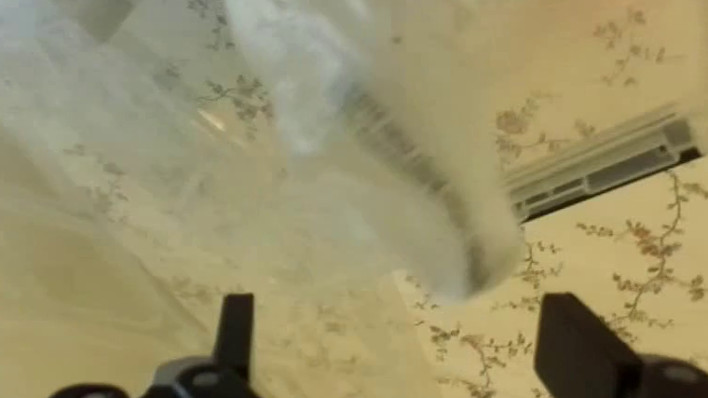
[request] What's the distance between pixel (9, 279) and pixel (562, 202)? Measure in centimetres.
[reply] 64.8 cm
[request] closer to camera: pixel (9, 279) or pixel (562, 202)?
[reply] Pixel (562, 202)
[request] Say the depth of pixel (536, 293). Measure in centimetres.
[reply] 74.6 cm
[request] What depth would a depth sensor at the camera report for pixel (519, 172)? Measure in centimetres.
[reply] 64.9 cm
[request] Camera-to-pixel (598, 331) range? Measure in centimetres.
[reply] 14.4 cm
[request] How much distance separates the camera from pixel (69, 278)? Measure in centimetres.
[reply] 85.2 cm
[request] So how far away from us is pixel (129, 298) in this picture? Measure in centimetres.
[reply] 89.9 cm
